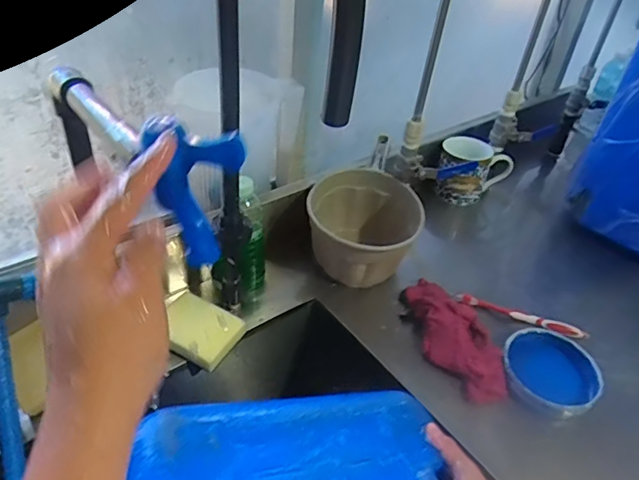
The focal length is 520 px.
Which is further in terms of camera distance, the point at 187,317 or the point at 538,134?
the point at 538,134

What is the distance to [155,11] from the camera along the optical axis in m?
0.686

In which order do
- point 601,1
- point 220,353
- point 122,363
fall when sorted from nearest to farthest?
point 122,363 → point 220,353 → point 601,1

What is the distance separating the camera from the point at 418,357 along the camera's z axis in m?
0.693

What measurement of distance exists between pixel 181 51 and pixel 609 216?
73.5 centimetres

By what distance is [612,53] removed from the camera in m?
1.233

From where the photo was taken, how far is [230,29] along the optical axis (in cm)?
48.2

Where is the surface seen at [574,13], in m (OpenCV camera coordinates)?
(0.562, -0.500, 1.140)

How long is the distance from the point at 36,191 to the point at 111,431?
55.2cm

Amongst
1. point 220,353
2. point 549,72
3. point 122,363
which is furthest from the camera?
point 549,72

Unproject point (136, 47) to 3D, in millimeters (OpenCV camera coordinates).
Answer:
(-232, -244, 655)

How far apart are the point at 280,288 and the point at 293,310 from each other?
0.040m

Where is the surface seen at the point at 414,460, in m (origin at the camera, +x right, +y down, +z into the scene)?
(0.093, 0.216, 0.506)

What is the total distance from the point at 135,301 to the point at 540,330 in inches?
24.82

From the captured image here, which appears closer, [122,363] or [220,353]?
[122,363]

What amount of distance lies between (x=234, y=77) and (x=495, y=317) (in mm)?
495

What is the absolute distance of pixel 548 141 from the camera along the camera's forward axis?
44.03 inches

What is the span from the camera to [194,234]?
311 mm

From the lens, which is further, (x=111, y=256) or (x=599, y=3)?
(x=599, y=3)

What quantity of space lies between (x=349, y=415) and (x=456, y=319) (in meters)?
0.235

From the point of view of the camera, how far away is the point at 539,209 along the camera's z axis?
1.208 meters

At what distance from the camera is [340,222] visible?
0.864m

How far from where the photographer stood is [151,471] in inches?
16.33
